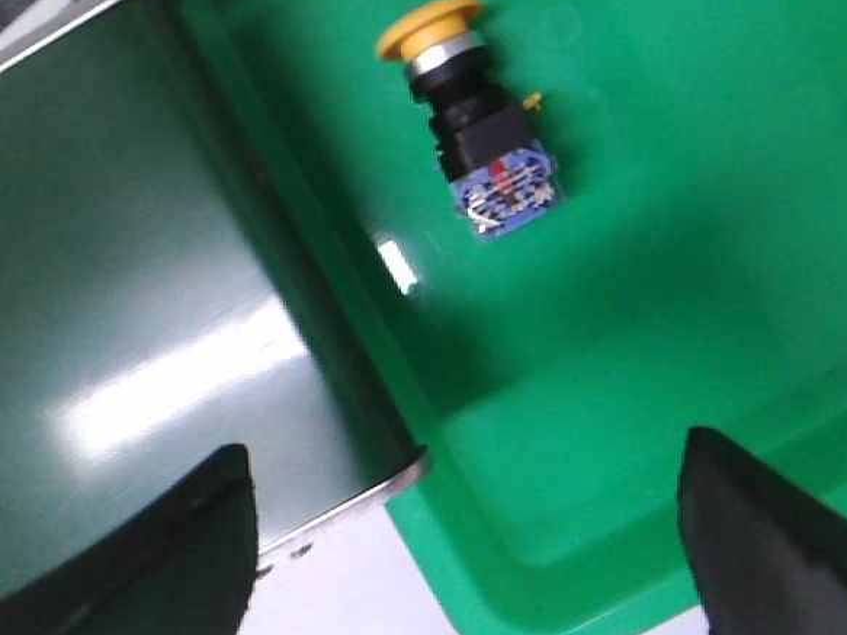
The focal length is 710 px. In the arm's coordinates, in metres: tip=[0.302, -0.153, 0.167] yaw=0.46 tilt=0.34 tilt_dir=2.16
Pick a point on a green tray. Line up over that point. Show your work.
Green tray: pixel (728, 272)
Where the gripper would land: (492, 374)
Gap right in the picture: about 0.086 m
Gap up in the picture: about 0.036 m
Picture right, in the arm's axes = (cos(yaw), sin(yaw)) = (cos(0.46), sin(0.46)) = (0.896, 0.444)
Picture up, in the arm's axes = (-sin(yaw), cos(yaw)) = (-0.444, 0.896)
Move = gap right * picture right + gap up * picture up = 0.086 * (0.896, 0.444) + 0.036 * (-0.444, 0.896) = (0.061, 0.070) m
Goal = tip + move = (0.302, -0.153) + (0.061, 0.070) = (0.363, -0.083) m
Distance to move = sqrt(0.061^2 + 0.070^2) = 0.093 m
Lined up already (within 0.02 m)? 0.093 >= 0.02, so no
